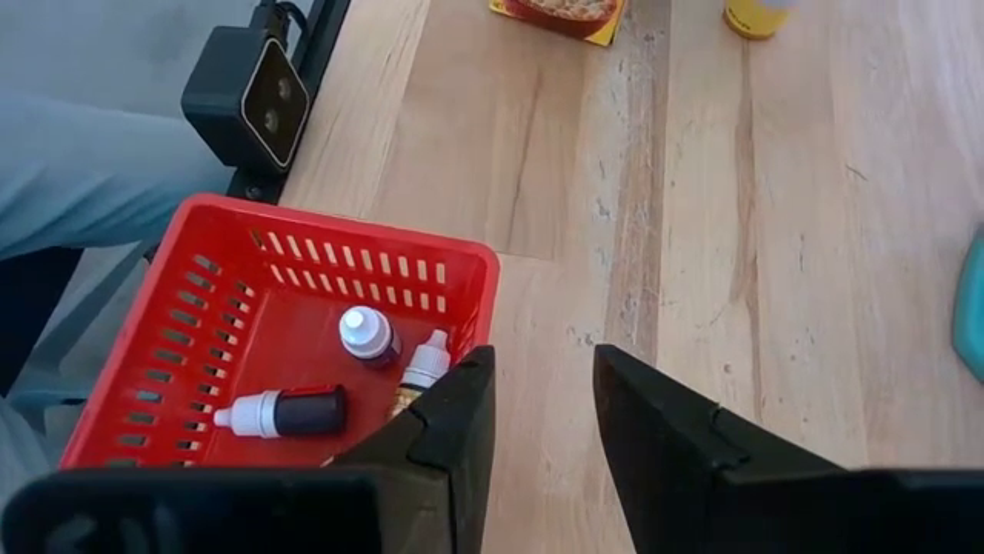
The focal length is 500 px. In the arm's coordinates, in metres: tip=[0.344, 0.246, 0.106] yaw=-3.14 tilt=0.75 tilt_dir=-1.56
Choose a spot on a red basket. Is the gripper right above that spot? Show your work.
Red basket: at (331, 262)
Spot straight below the gripper: (523, 422)
Offset right in the image: about -0.075 m
Offset up in the image: about 0.054 m
Image right, in the arm's axes = (cos(yaw), sin(yaw)) = (cos(-3.14), sin(-3.14)) = (-1.000, -0.002)
Image up, in the arm's axes = (-sin(yaw), cos(yaw)) = (0.002, -1.000)
Move = offset right * image right + offset up * image up = -0.075 * (-1.000, -0.002) + 0.054 * (0.002, -1.000) = (0.075, -0.054) m
Target = tip + move = (0.344, 0.246) + (0.075, -0.054) = (0.419, 0.192) m
Distance to move = sqrt(0.075^2 + (-0.054)^2) = 0.092 m
Lined up (within 0.02 m)? 0.092 >= 0.02, so no
